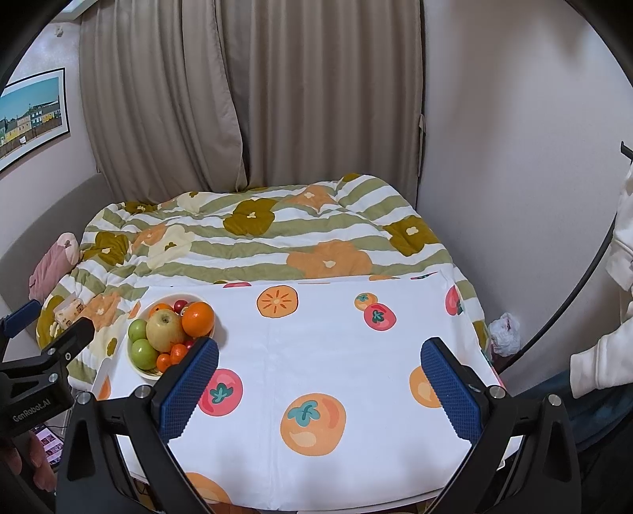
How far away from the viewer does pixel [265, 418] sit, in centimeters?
About 29.3 cm from the camera.
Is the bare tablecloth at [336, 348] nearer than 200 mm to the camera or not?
No.
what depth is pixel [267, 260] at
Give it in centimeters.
Pixel [267, 260] sits about 83.6 cm away.
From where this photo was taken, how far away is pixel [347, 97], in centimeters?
Estimated at 106.2 cm.
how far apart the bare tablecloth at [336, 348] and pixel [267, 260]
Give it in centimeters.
Around 52.4 cm, point to point.
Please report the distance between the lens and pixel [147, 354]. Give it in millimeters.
The camera is 316 mm from pixel [147, 354].
